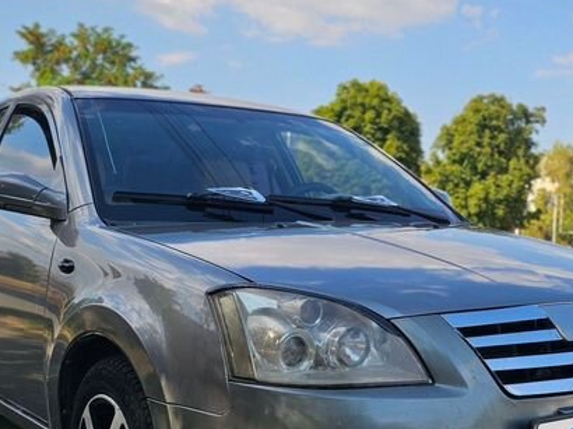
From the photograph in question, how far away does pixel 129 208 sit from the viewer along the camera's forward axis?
119 inches

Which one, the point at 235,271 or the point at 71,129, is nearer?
the point at 235,271

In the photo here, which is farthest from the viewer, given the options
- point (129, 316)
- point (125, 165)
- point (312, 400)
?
point (125, 165)

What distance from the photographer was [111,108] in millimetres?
3538

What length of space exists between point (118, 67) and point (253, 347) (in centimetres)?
3220

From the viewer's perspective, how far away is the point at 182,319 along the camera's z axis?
2.33 m

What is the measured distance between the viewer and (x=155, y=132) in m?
3.43

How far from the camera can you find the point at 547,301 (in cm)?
241

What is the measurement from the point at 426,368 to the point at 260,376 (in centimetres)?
42

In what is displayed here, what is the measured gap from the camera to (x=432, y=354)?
2.19m

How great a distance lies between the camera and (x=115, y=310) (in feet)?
8.36

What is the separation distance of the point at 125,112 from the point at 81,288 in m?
0.99

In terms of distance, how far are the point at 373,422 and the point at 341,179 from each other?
171cm

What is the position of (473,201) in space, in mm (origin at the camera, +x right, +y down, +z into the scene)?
(8353, -555, 38931)

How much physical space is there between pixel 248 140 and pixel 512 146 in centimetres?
3828

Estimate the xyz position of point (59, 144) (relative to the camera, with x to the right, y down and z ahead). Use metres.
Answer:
(-0.87, -0.26, 3.37)

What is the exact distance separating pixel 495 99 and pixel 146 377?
133ft

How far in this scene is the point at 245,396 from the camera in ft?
7.09

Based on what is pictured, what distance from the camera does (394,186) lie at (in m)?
3.81

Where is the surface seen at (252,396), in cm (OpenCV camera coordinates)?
(-9, 45, 215)

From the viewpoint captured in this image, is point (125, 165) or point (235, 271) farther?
point (125, 165)

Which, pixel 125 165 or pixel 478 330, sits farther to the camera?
pixel 125 165

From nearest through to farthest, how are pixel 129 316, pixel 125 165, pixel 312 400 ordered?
pixel 312 400, pixel 129 316, pixel 125 165
